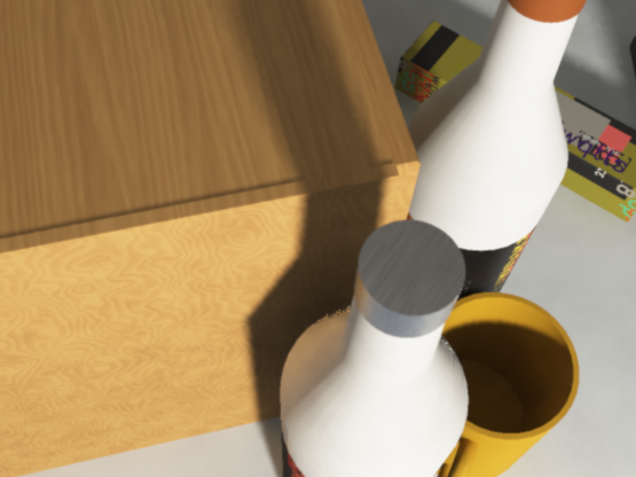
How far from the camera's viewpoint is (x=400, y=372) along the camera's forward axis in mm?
262

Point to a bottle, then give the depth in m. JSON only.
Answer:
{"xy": [377, 382], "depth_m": 0.272}

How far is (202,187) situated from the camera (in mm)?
279

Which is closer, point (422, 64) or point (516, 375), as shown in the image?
point (516, 375)

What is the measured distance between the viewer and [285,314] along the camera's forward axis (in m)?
0.369

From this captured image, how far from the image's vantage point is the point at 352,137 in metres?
0.291

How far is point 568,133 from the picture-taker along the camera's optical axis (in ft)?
1.888

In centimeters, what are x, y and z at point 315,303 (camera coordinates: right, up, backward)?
(-0.1, -2.9, -36.6)

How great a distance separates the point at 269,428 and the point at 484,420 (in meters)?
0.134

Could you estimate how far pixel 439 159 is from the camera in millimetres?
367

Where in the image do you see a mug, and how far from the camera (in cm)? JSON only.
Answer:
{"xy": [503, 386], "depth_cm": 52.2}

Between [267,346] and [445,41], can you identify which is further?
[445,41]

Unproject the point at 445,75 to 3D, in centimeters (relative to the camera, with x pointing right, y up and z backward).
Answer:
(9.3, 11.9, -59.7)

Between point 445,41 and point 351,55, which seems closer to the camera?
point 351,55

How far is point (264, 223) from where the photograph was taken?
0.290 metres

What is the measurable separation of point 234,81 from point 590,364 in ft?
1.127

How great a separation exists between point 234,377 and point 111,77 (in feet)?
0.611

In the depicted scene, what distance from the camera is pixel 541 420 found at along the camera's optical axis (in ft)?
1.535

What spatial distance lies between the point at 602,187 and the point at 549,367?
172mm
